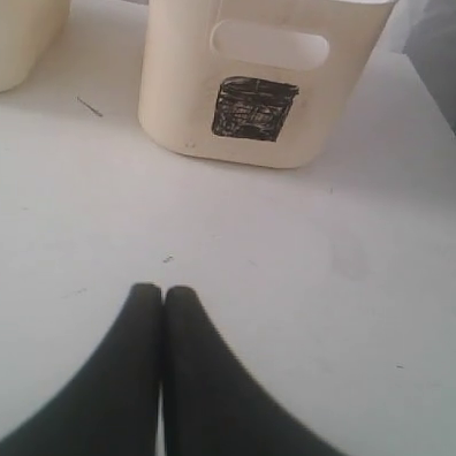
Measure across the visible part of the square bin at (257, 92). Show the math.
True size ≈ 15.4 cm
Edge pixels: (149, 10), (346, 97)
Size in pixels = √((346 - 149)² + (97 - 10)²) = 215 px
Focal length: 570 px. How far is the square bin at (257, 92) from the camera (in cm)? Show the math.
Distance = focal length · true size / size in pixels = 570 · 15.4 / 215 = 40.8 cm
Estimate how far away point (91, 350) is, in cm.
30.4
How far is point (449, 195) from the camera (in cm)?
47.5
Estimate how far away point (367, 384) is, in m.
0.312
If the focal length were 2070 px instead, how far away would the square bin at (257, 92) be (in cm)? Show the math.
Distance = focal length · true size / size in pixels = 2070 · 15.4 / 215 = 148.3 cm
